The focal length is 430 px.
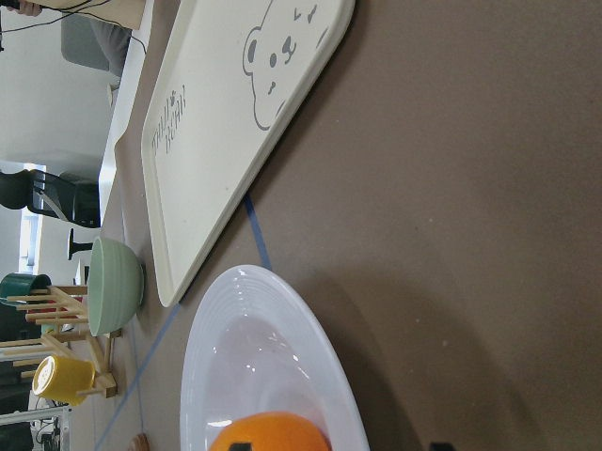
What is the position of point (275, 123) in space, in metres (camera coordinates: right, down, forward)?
(-0.016, -0.063, 0.271)

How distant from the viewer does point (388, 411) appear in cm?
19.7

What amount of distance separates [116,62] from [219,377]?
1472mm

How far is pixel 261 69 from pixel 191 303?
0.769 ft

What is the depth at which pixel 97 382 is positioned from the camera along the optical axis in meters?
0.720

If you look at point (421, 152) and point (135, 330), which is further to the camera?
point (135, 330)

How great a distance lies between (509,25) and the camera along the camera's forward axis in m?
0.157

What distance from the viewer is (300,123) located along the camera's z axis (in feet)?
0.895

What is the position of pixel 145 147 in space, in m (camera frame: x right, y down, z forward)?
(-0.210, -0.103, 0.584)

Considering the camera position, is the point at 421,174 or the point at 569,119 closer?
the point at 569,119

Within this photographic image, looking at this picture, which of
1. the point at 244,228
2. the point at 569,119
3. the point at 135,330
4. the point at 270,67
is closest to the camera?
the point at 569,119

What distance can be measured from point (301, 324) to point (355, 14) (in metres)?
0.164

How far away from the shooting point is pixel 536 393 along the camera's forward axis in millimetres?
142

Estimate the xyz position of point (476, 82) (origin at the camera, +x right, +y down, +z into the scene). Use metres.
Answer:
(0.068, -0.055, 0.167)

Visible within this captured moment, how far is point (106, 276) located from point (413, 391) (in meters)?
0.457

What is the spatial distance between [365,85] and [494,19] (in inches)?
2.84

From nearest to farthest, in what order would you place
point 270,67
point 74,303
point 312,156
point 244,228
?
point 312,156, point 270,67, point 244,228, point 74,303

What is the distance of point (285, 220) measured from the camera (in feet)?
0.928

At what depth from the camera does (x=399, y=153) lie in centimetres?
20.0

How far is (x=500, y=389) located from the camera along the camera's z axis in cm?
15.3

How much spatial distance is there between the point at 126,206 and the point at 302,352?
0.598m

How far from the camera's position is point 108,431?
29.70 inches

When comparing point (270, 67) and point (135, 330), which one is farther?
point (135, 330)
